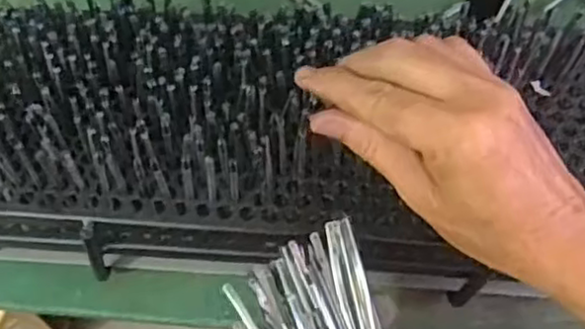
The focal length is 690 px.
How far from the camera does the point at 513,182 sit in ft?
0.948

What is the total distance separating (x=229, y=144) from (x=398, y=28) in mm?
117

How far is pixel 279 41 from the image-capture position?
37.1 centimetres

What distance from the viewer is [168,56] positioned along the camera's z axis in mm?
363

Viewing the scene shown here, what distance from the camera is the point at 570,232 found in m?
0.294

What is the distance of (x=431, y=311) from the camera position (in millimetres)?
436

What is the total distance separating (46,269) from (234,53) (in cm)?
19.4

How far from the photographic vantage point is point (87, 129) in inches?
13.49

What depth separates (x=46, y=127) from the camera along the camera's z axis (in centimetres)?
34.3

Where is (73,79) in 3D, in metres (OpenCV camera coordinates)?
(-0.117, -0.045, 0.355)

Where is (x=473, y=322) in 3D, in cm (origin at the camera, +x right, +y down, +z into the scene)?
(10.7, 9.5, 43.3)

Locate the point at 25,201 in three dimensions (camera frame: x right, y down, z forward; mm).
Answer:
(-145, 20, 360)

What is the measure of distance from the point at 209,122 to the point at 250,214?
2.14 inches

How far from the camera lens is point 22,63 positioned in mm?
358

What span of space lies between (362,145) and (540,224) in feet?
0.261

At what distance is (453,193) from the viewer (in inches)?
11.59
